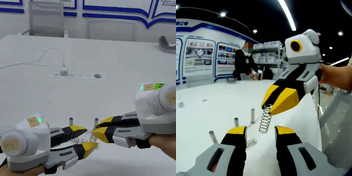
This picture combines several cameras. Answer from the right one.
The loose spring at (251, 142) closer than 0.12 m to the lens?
no
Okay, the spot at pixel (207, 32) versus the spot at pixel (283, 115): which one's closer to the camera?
the spot at pixel (283, 115)
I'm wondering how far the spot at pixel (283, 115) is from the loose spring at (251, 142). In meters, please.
roughly 0.204 m
